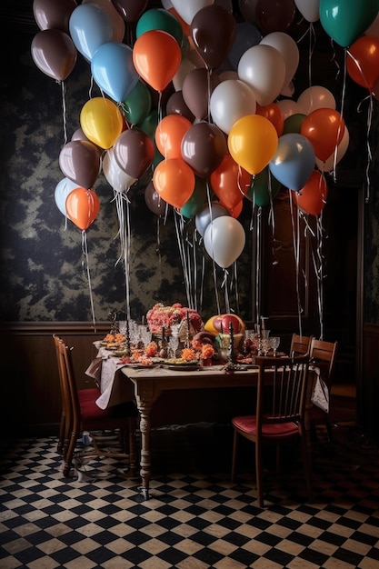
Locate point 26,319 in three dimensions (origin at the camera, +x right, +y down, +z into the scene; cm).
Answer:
(-141, 30, 453)

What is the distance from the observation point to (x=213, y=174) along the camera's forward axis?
3.51m

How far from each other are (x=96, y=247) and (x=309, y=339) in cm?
202

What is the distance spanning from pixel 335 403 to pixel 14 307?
3.54 meters

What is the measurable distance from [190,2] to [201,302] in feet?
8.58

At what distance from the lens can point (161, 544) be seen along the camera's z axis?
2520mm

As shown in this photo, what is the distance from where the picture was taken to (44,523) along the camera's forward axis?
2.75m

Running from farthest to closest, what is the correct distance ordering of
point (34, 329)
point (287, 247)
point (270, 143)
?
point (287, 247) > point (34, 329) > point (270, 143)

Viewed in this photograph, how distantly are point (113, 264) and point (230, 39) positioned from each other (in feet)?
7.60

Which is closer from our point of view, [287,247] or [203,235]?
[203,235]

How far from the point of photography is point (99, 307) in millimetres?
4703

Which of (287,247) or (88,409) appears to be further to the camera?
(287,247)

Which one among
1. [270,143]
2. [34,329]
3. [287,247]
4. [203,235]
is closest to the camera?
[270,143]

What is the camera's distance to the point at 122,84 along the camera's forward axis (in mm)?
3166

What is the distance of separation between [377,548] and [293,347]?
182cm

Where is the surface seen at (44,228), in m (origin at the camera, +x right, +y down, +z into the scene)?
(-1.27, -0.49, 4.56)

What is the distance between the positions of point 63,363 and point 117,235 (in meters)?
1.56

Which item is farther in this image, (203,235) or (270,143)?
(203,235)

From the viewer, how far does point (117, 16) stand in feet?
10.9

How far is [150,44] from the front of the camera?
2.98 meters

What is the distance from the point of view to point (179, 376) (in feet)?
10.1

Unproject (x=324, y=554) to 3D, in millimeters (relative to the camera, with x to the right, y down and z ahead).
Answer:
(631, 1261, 2445)

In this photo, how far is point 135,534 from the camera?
2.62 meters
